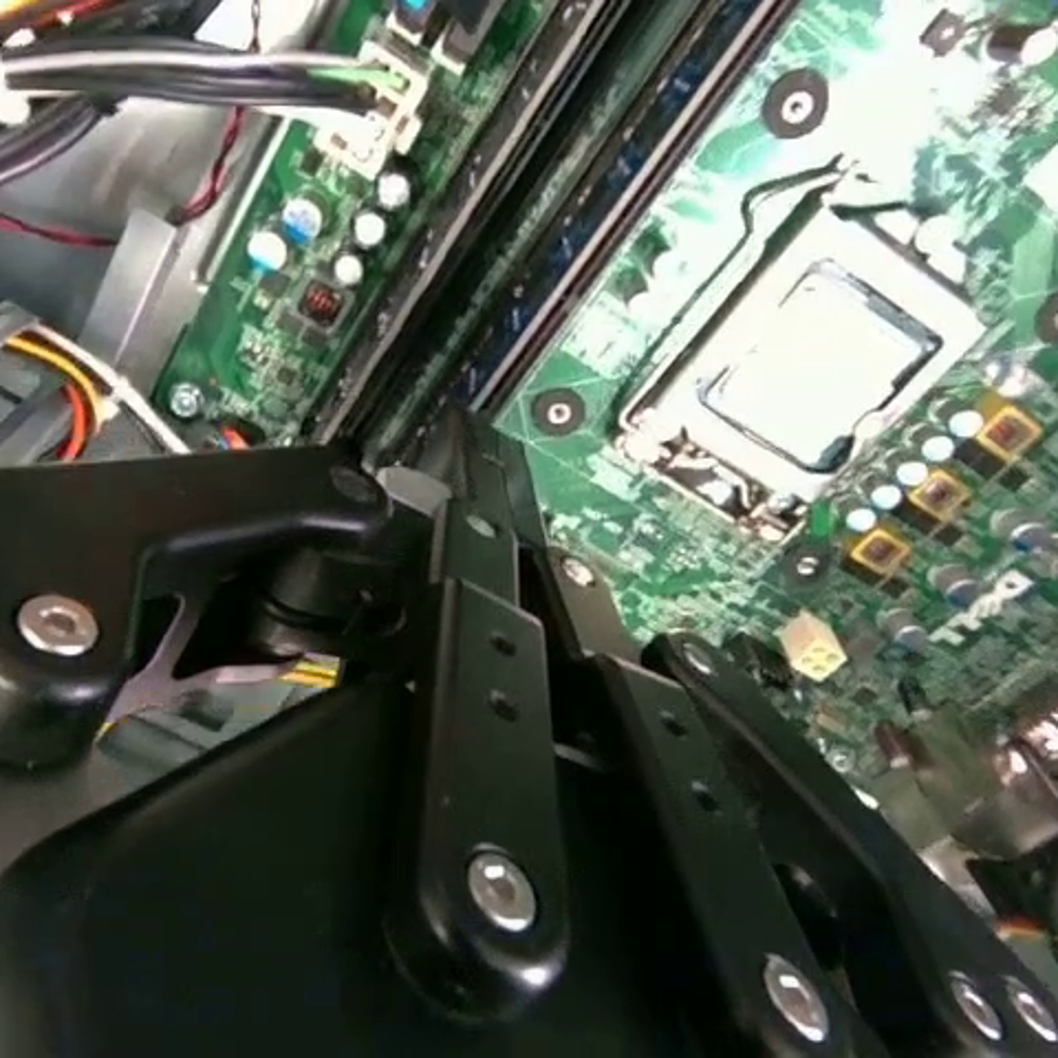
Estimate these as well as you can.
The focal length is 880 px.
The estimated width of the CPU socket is 6.6 cm.
